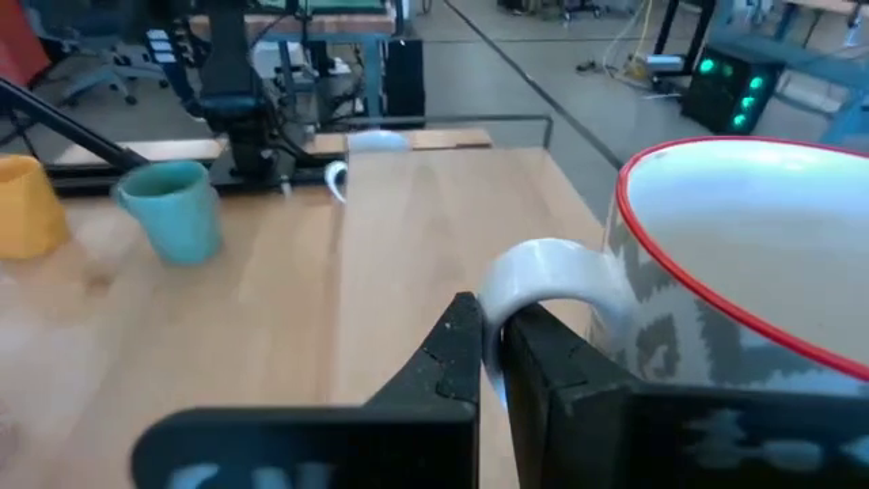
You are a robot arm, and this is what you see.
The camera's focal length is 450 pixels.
Side to side, the width of the blue mug at (179,204) is about 8.6 cm.
Between the blue mug at (179,204) and the handle at (547,269), the greater distance from the camera belongs to the blue mug.
Measured along its longest side, the blue mug at (179,204) is about 12.4 cm.
